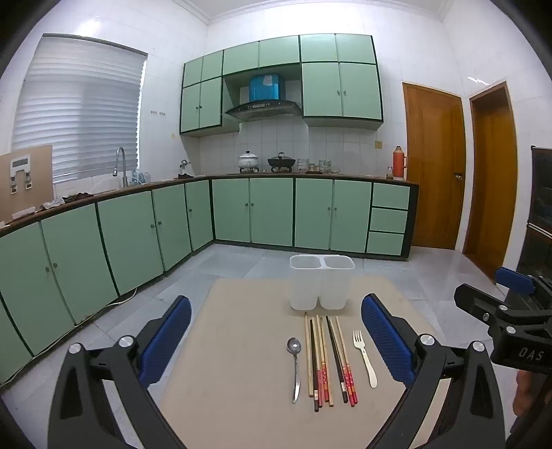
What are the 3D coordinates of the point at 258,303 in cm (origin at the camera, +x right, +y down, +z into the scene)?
(-4.4, 17.7, 52.4)

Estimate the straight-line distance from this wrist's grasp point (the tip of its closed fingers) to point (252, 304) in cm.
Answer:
42.1

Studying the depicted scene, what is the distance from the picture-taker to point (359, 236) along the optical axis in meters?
1.901

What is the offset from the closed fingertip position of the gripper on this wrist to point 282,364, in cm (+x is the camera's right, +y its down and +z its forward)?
(1.1, 20.3, 20.8)

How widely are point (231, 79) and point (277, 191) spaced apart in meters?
1.498

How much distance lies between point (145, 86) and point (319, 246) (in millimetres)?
2548

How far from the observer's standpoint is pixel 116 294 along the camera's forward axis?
113.3cm

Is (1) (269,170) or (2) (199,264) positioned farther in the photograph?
(1) (269,170)

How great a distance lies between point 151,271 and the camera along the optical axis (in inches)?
57.22

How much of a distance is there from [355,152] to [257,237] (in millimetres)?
1451

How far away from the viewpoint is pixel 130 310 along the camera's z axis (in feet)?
3.694

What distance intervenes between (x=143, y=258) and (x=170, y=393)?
1392 mm

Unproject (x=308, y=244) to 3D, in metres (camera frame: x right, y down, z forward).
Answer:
(0.321, 0.096, 2.079)

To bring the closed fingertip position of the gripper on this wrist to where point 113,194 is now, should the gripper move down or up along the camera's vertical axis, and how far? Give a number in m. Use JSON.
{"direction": "up", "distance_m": 0.301}

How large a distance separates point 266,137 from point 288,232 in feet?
3.996

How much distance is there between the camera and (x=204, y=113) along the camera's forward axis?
6.734ft

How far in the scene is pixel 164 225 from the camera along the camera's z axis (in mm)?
1567

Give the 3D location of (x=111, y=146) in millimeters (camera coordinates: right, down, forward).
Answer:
(-1504, -807, 1370)

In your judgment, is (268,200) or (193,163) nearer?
(268,200)

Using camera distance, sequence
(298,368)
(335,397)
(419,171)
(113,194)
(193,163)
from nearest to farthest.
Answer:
(335,397) < (298,368) < (113,194) < (419,171) < (193,163)

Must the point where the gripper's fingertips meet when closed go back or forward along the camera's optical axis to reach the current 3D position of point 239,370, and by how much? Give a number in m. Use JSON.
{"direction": "forward", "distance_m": 0.191}

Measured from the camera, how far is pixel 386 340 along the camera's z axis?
3.24 inches

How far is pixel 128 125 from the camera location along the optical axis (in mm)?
1486

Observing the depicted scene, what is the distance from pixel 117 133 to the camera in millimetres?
1391

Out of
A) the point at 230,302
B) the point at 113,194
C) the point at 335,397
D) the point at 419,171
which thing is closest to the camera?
the point at 335,397

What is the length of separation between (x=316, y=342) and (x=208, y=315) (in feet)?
0.855
